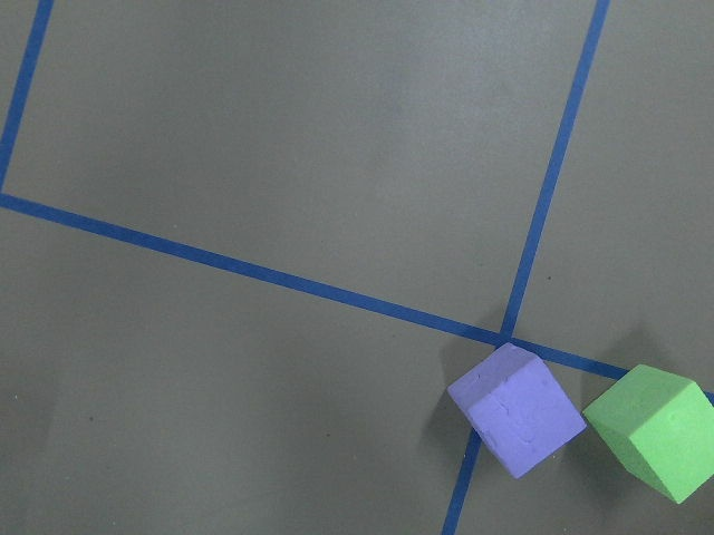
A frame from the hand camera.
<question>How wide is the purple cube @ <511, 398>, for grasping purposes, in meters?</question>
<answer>0.062</answer>
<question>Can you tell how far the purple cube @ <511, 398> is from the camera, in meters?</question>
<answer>0.338</answer>
